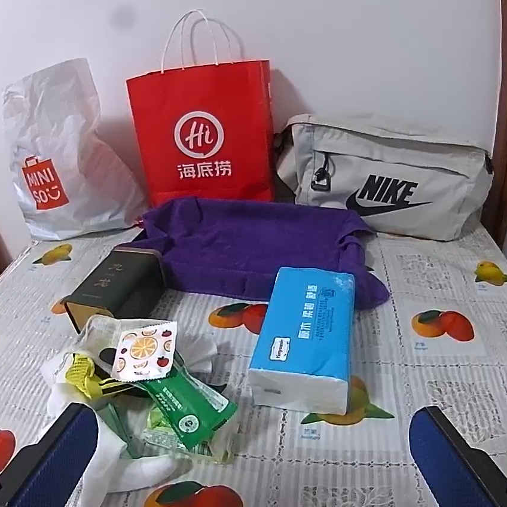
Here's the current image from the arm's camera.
1. Can you tell how far the blue tissue pack seen at [301, 354] is from the camera?
0.317 meters.
2. What's nearer the camera in this picture, the purple cloth seen at [217, 247] or the dark box seen at [125, 287]?
The dark box.
3. The blue tissue pack seen at [301, 354] width?
0.083 meters.
4. I need the actual distance from the blue tissue pack seen at [301, 354] to the dark box seen at [125, 287], not the on-screen one.
0.219 meters.
